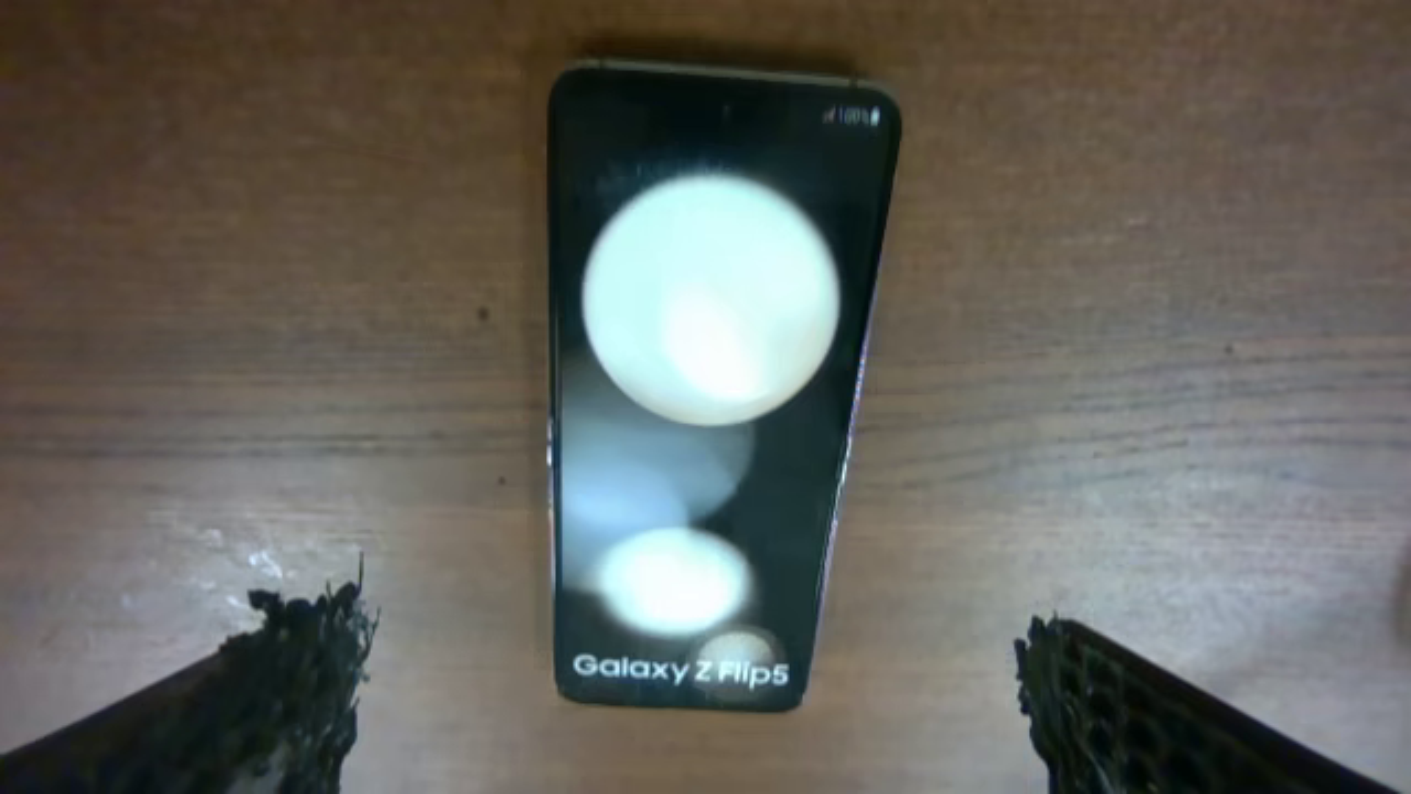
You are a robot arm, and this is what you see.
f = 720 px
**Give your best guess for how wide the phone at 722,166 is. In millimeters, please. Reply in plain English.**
The phone at 722,166 has a width of 71 mm.

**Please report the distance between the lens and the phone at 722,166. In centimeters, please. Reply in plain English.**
The phone at 722,166 lies at roughly 14.6 cm from the camera.

